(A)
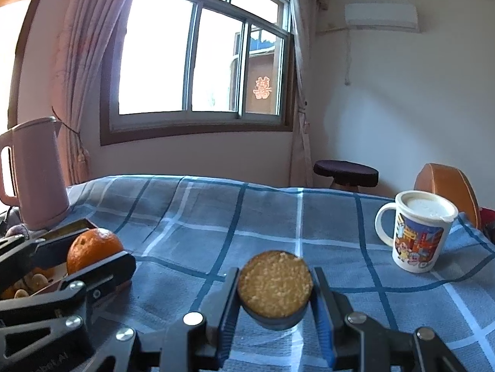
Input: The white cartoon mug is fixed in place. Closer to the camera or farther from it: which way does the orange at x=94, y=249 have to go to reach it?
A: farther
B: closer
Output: A
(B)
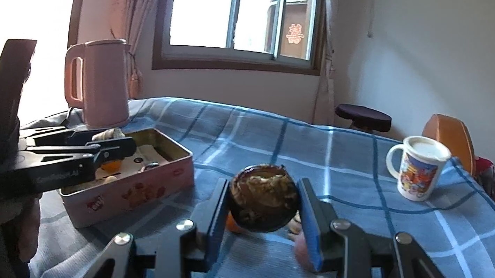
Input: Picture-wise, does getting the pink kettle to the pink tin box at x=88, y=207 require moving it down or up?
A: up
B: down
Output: B
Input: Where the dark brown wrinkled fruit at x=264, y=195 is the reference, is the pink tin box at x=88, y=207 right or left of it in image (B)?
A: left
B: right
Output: A
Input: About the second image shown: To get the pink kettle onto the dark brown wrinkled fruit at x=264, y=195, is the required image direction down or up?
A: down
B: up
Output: A
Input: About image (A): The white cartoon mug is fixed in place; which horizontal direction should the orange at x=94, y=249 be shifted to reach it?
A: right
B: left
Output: A
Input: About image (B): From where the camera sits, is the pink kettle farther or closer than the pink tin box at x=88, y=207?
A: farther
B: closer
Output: A
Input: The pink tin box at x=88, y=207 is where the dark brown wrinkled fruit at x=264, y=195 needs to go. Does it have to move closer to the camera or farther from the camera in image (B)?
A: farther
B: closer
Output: A
